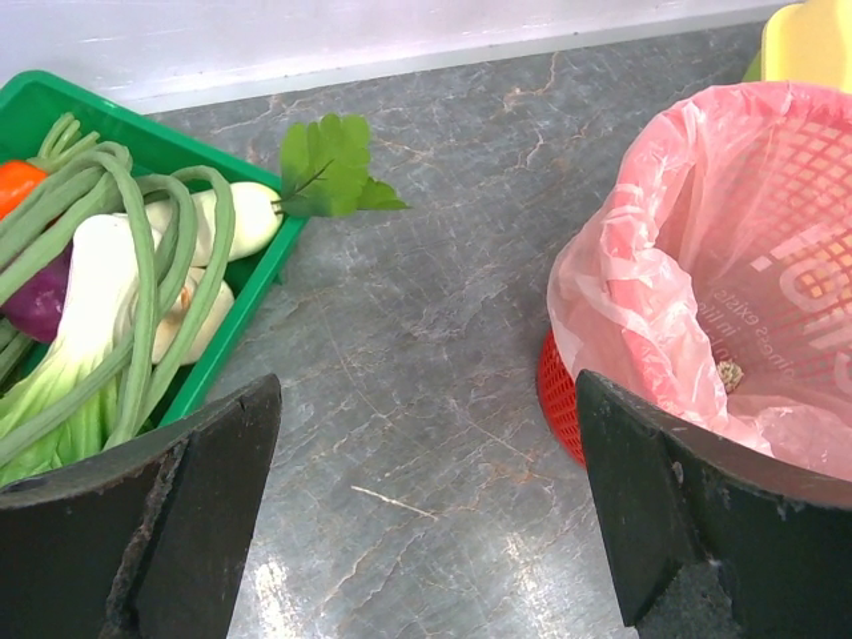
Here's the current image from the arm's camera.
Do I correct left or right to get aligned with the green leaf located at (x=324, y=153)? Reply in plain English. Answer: In this image, the green leaf located at (x=324, y=153) sits on the gripper's left.
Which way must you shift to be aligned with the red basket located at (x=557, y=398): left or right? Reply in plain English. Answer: The red basket located at (x=557, y=398) is positioned to the gripper's right.
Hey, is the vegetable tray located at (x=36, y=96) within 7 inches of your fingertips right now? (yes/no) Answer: No.
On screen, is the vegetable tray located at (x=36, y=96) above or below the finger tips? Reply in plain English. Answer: In the photo, the vegetable tray located at (x=36, y=96) is above the finger tips.
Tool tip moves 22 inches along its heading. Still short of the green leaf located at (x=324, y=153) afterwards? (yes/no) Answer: No.
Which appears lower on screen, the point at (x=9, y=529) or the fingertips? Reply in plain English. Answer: In the picture, the point at (x=9, y=529) appears lower than the fingertips.
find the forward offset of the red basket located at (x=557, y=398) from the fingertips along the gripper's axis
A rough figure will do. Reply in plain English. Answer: The remaining forward travel before the fingers are even with the red basket located at (x=557, y=398) is 12 centimeters.
